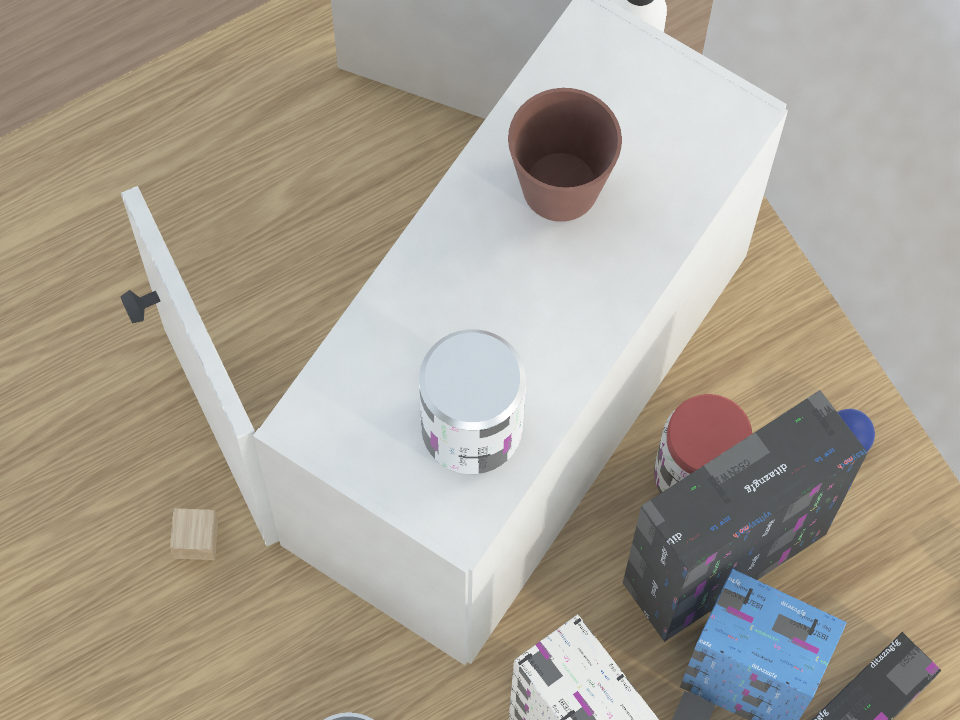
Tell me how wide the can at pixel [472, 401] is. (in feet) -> 0.2 feet.
